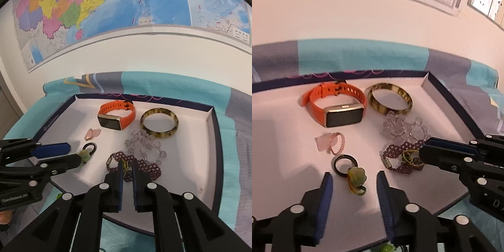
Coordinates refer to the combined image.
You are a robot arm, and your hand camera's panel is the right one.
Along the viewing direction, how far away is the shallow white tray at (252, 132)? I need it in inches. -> 6.3 in
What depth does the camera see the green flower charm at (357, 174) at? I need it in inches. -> 5.4 in
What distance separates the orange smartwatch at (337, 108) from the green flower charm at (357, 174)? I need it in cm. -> 6.9 cm
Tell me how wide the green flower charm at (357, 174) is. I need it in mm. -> 14 mm
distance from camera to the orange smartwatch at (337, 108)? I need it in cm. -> 16.7 cm
